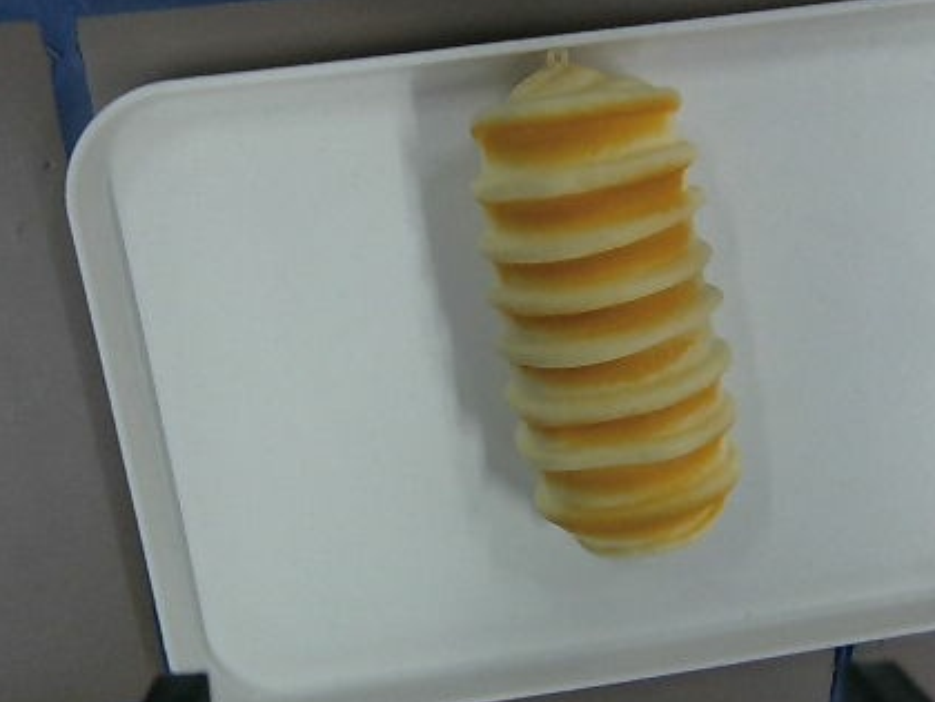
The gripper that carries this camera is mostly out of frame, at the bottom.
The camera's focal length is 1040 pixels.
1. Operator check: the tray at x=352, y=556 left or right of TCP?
Left
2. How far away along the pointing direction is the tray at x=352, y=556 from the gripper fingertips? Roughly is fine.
0.19 meters
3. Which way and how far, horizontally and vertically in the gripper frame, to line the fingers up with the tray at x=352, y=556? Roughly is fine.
0.04 meters to the left / 0.04 meters down
